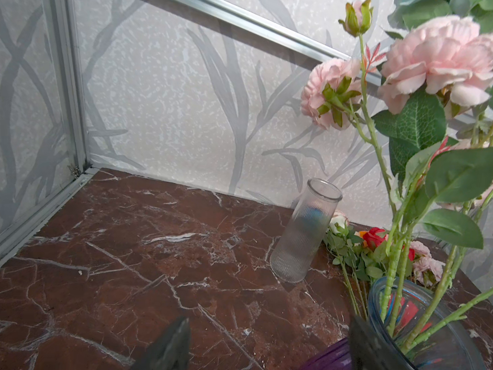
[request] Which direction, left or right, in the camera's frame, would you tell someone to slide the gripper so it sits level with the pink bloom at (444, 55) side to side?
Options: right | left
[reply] right
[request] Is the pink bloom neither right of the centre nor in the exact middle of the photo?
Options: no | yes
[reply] no
